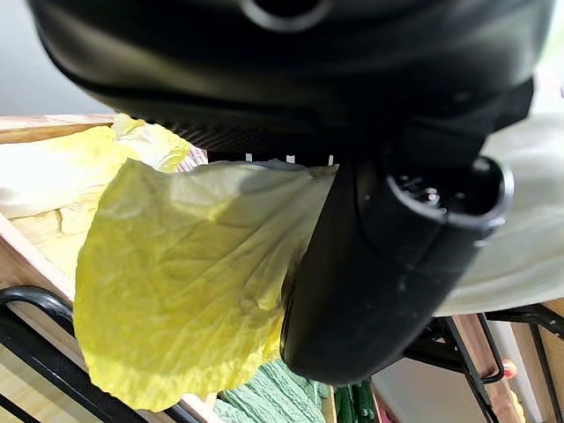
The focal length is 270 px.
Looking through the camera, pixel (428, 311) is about 0.065 m away.
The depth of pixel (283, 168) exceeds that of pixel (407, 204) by 0.038 m.
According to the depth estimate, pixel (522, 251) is 0.083 m from the camera.
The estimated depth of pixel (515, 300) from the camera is 0.089 m.
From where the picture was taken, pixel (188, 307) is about 0.100 m away.
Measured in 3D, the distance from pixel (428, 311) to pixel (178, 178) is 0.089 m.
